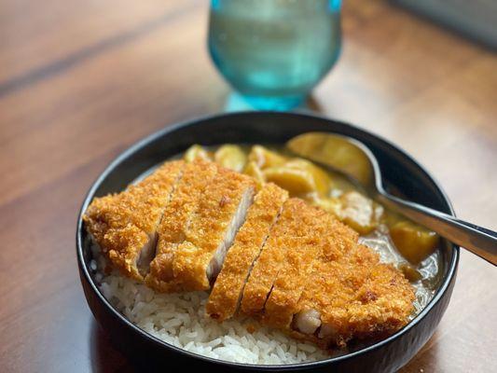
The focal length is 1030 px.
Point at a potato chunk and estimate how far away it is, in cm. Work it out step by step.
Pixel: (413, 241)
Edges: (391, 227), (432, 252)
Span in pixels = sqrt((432 - 391)^2 + (252 - 227)^2) = 48 px
Real span ≈ 2.5 cm
Distance from the camera = focal length * real span / span in pixels = 1030 * 2.5 / 48 = 53.6 cm
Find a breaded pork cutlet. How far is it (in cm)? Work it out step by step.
Pixel: (245, 252)
Edges: (213, 318), (276, 186)
Span in pixels = sqrt((276 - 213)^2 + (318 - 186)^2) = 146 px
Real span ≈ 7.0 cm
Distance from the camera = focal length * real span / span in pixels = 1030 * 7.0 / 146 = 49.4 cm
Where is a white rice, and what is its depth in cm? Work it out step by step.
Pixel: (198, 326)
Edges: (89, 267), (328, 356)
Span in pixels = sqrt((328 - 89)^2 + (356 - 267)^2) = 255 px
Real span ≈ 12.2 cm
Distance from the camera = focal length * real span / span in pixels = 1030 * 12.2 / 255 = 49.3 cm
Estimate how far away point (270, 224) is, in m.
0.51
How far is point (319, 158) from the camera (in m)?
0.60
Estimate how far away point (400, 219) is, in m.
0.56
